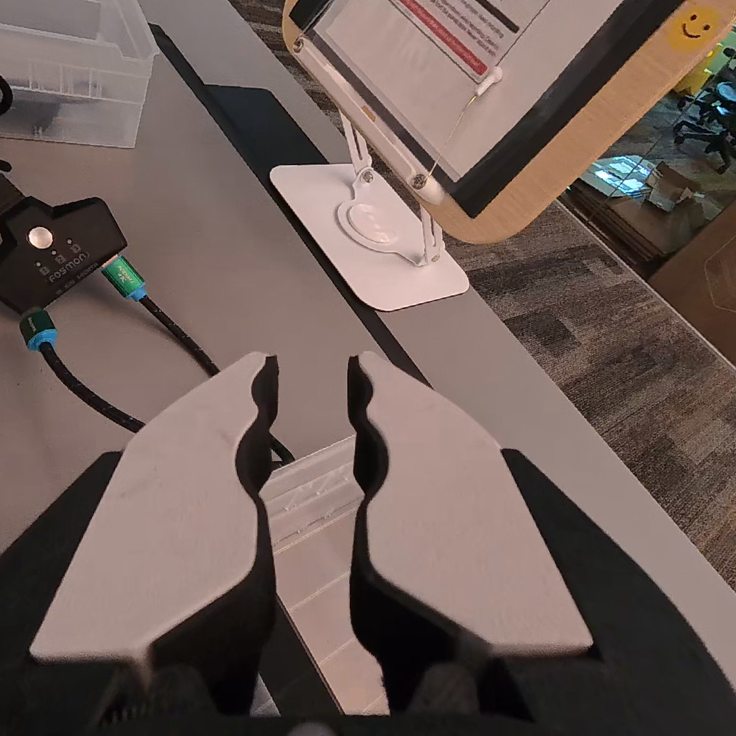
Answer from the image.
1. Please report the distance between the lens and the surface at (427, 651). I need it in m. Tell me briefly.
That's 0.067 m.
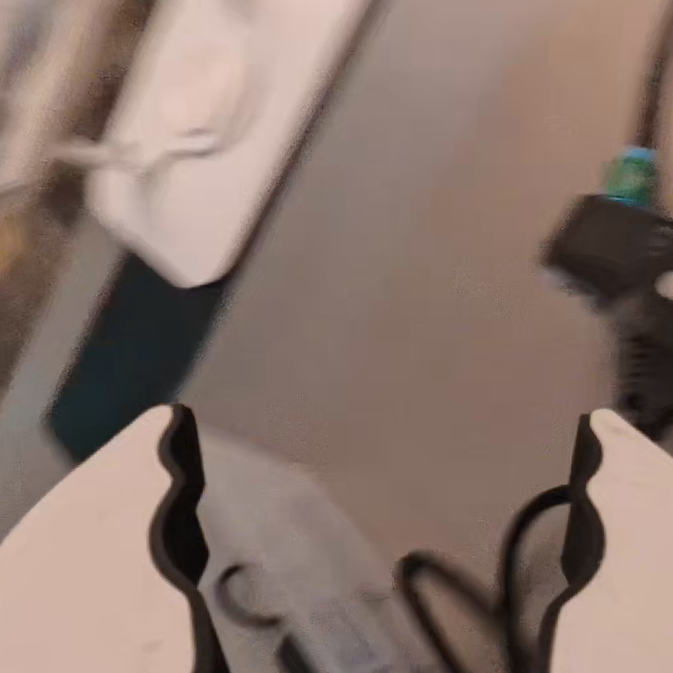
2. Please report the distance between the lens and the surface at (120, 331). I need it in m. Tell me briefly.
That's 0.516 m.
